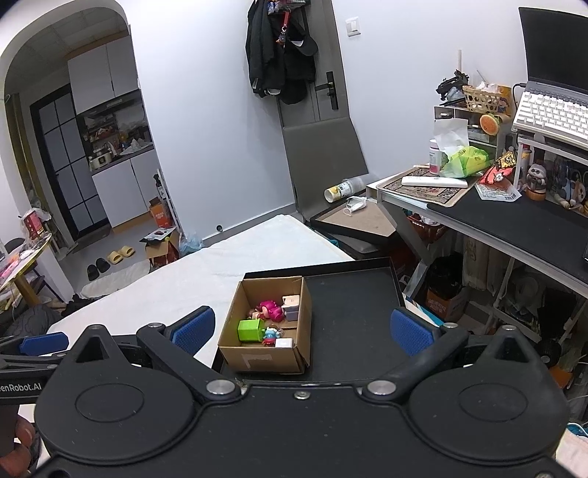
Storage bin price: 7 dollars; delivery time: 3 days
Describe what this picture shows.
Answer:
A robot's black arms with blue pads reach toward a dark tabletop holding an open cardboard box of small colorful items, in a white-walled room with a cluttered desk on the right and an arched opening on the left.
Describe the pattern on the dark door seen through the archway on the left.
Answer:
It has a grid of dark lines dividing it into panels.
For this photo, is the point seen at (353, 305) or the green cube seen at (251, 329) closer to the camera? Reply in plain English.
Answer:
The point seen at (353, 305) and the green cube seen at (251, 329) differ in depth, and the closer of them is the green cube.
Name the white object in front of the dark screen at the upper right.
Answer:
A keyboard.
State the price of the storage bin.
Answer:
The storage bin costs 7 dollars.
